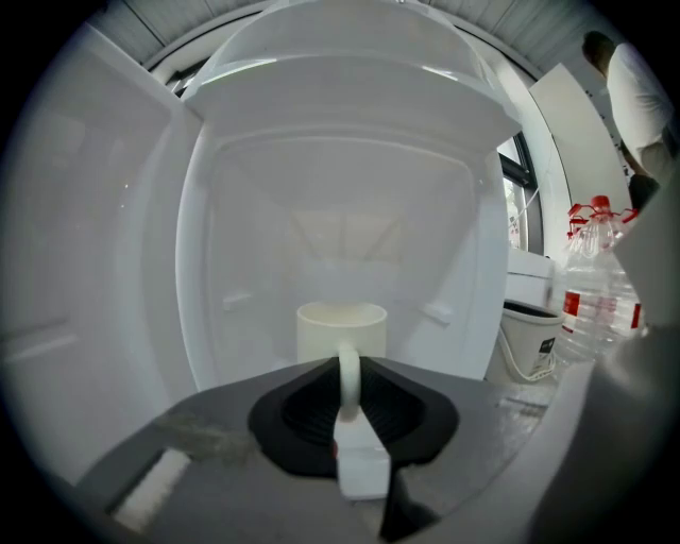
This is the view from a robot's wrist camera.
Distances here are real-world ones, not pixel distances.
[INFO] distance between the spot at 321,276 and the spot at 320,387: 229 mm
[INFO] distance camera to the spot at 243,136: 89 mm
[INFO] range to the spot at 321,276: 296 mm
